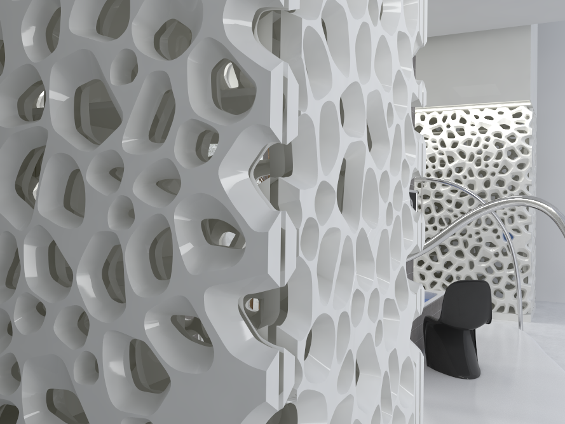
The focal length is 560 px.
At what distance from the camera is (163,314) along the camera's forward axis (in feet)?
3.95

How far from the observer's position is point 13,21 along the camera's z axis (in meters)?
1.38

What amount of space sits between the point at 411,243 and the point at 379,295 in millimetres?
395

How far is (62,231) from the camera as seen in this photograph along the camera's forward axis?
4.26 ft

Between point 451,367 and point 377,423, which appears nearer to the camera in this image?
point 377,423

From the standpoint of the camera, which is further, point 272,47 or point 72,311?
point 72,311

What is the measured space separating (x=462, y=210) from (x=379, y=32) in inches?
285

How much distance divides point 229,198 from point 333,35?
57 cm

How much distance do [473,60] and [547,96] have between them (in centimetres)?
278

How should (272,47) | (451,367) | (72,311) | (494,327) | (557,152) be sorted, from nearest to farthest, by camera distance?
(272,47), (72,311), (451,367), (494,327), (557,152)

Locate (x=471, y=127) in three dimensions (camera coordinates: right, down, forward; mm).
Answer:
(2833, -1268, 8365)

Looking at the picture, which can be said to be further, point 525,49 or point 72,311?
point 525,49

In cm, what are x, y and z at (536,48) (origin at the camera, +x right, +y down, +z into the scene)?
(399, -257, 873)

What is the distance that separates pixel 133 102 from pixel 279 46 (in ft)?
1.10

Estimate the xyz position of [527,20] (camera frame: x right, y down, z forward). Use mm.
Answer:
(3103, -2428, 7007)

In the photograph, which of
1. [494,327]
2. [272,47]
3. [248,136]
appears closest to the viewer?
[248,136]

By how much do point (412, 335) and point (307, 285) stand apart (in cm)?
422

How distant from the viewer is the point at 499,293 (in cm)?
1026

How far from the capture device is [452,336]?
201 inches

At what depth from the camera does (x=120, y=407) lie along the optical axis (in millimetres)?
1221

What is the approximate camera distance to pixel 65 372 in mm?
1319

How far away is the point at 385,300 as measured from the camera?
70.6 inches

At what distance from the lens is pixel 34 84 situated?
4.93 ft
